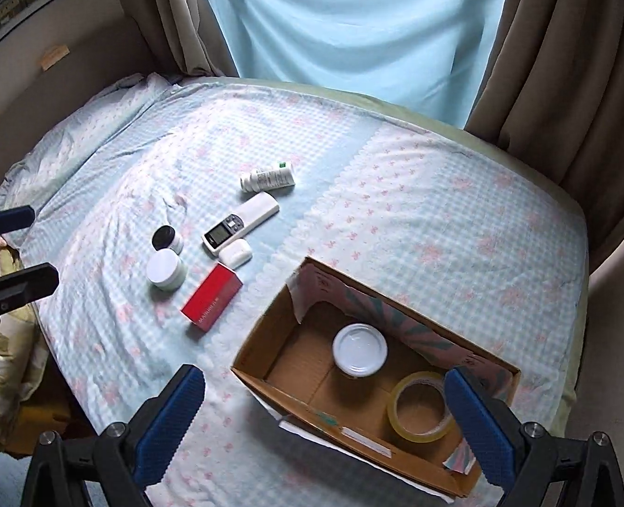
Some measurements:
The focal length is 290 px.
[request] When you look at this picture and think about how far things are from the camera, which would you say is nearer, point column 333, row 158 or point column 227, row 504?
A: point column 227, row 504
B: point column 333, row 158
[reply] A
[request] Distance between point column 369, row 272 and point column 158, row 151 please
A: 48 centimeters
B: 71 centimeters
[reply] B
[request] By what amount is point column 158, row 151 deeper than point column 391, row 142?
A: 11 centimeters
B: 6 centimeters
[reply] A
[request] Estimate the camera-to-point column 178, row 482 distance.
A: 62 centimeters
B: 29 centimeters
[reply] B
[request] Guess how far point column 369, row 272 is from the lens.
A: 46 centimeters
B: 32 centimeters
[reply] A
